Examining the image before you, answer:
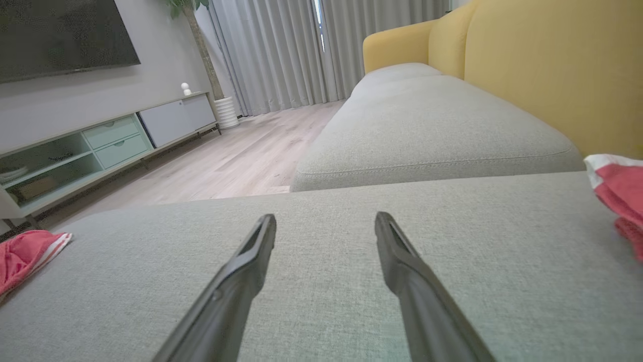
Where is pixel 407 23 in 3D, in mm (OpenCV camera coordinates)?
(1005, -2077, 2850)

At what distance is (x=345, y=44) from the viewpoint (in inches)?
122.55

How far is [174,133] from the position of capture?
2.309 m

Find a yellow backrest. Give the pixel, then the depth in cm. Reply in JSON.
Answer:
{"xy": [542, 65], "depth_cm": 55.0}

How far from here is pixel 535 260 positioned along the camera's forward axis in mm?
167

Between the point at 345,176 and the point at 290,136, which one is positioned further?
the point at 290,136

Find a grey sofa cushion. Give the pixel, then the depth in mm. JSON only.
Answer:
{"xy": [426, 125], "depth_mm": 523}

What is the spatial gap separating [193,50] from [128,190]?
2.149 metres

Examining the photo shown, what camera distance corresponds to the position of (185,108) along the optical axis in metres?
2.437

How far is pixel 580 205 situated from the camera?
212 mm

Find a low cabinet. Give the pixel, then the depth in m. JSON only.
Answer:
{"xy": [110, 141], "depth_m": 1.779}

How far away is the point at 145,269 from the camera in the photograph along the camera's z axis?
0.248m

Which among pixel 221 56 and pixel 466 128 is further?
pixel 221 56

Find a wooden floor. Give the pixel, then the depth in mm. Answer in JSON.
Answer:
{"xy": [251, 156], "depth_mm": 1905}

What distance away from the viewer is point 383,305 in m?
0.157

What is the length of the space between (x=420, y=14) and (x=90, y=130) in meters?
3.388

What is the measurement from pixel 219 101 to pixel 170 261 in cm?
321.7

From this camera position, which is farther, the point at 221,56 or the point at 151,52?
the point at 221,56

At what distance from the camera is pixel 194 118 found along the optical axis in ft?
8.356

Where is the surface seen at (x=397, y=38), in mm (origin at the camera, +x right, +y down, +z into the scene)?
(694, -1477, 2226)

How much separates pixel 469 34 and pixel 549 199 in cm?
126.0
